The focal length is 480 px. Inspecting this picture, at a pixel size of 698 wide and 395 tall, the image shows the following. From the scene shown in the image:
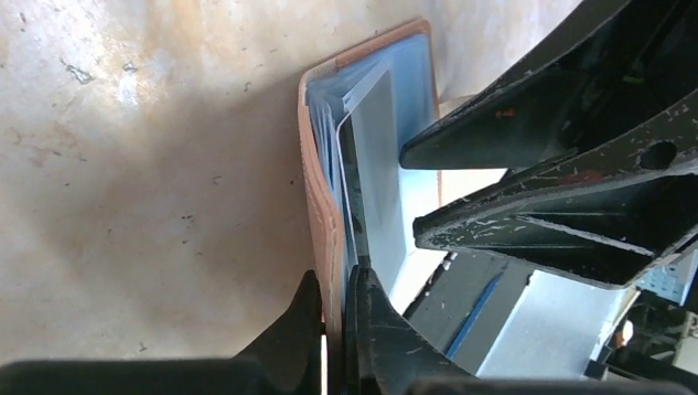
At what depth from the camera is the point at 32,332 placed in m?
0.110

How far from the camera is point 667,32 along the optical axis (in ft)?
0.519

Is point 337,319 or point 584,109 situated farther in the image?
point 584,109

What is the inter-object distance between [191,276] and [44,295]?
4.0 cm

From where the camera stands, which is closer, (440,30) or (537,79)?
(537,79)

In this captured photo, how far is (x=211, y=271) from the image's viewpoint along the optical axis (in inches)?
5.77

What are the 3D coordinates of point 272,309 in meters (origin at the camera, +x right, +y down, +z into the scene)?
(-0.028, 0.041, 0.172)

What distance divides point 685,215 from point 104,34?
0.556 ft

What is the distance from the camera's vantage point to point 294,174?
0.165 m

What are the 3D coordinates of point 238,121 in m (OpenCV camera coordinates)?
(-0.033, -0.022, 0.142)

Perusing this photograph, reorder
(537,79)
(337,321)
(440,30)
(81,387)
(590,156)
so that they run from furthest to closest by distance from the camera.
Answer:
1. (440,30)
2. (537,79)
3. (590,156)
4. (337,321)
5. (81,387)

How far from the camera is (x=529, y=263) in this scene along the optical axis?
0.590 ft

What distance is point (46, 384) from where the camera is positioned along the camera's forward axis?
0.033 meters

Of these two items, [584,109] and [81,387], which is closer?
[81,387]

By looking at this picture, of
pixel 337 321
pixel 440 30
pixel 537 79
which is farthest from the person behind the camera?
pixel 440 30

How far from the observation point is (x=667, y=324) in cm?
499.4

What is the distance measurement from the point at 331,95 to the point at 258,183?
37 mm

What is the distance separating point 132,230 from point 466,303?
0.233 meters

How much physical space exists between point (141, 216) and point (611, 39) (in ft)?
0.513

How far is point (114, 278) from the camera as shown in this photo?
123 mm

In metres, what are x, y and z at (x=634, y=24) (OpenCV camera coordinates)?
(0.092, -0.056, 0.156)

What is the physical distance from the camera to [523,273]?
1.206ft

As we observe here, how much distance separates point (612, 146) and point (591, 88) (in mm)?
45
